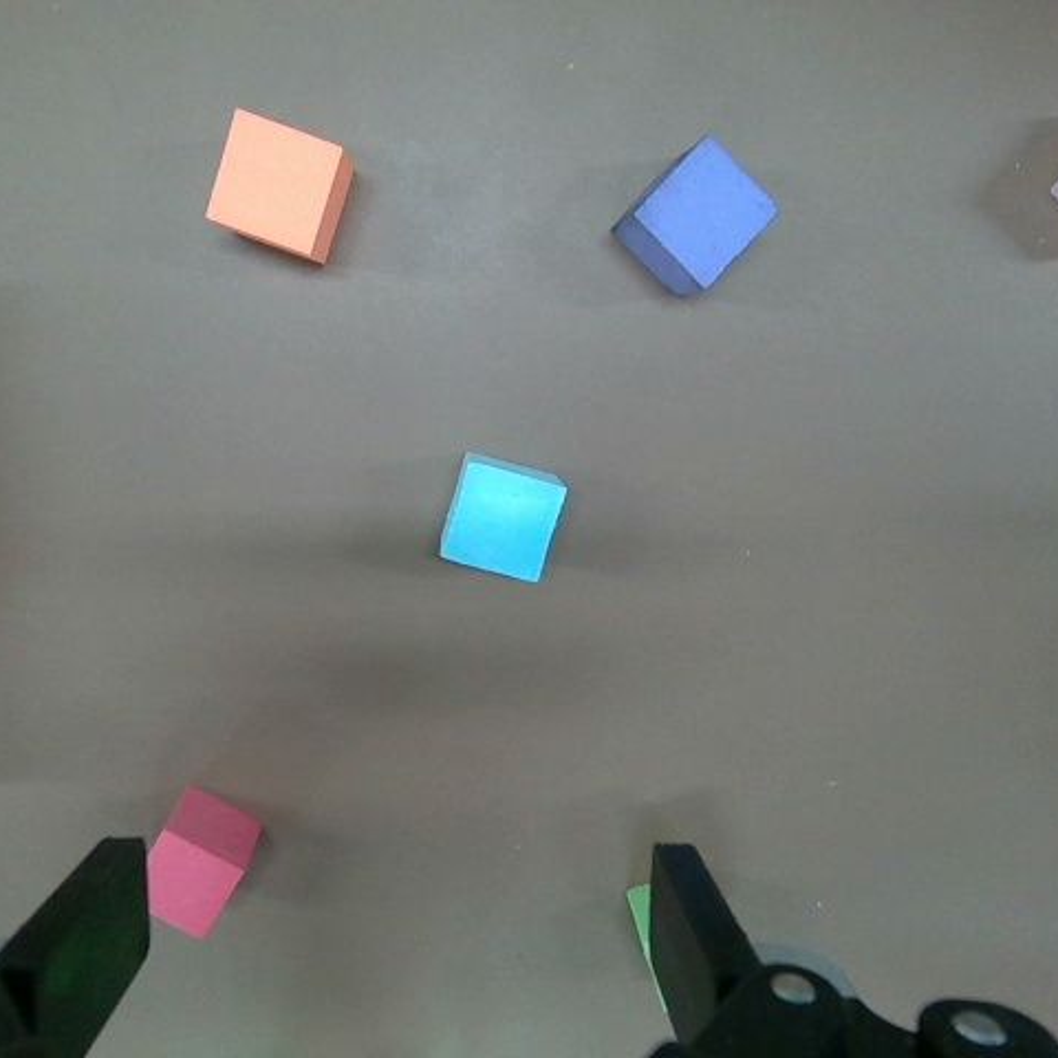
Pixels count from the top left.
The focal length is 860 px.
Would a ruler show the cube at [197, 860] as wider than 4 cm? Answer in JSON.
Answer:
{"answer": true}
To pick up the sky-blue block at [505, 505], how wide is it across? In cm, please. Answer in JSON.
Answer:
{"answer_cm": 6.1}
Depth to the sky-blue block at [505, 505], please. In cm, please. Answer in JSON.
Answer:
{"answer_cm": 50.1}
